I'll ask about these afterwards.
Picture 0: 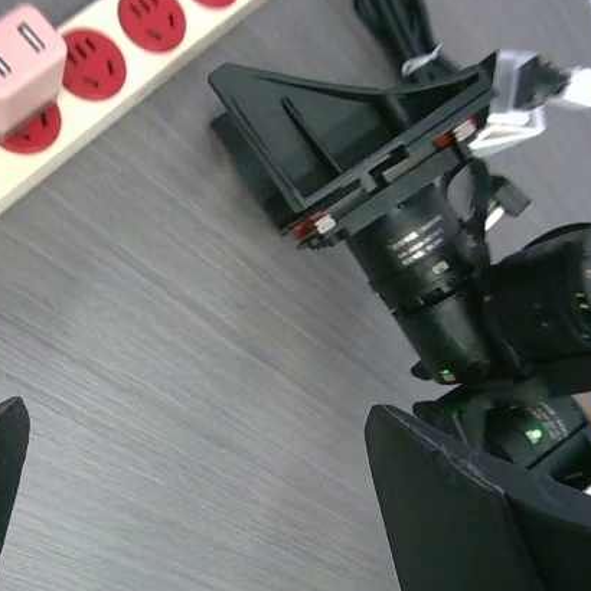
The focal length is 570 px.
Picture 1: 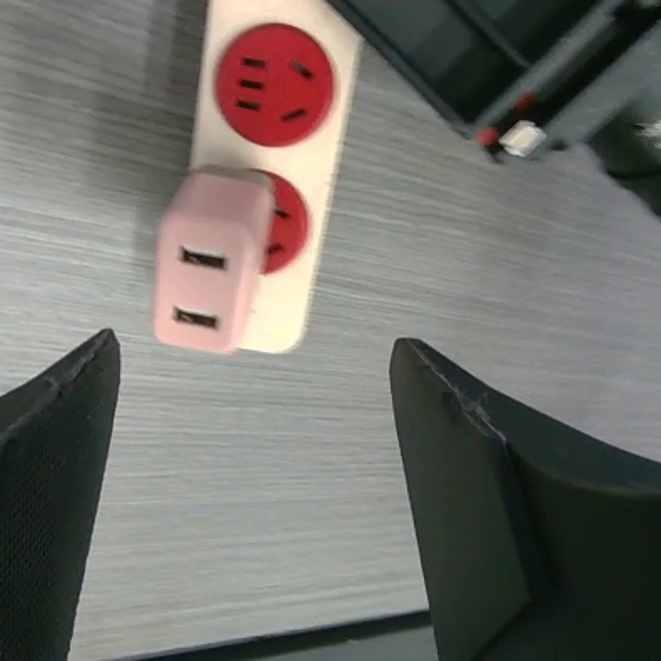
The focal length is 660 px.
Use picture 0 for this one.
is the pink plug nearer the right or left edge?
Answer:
left
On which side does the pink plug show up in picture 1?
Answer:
left
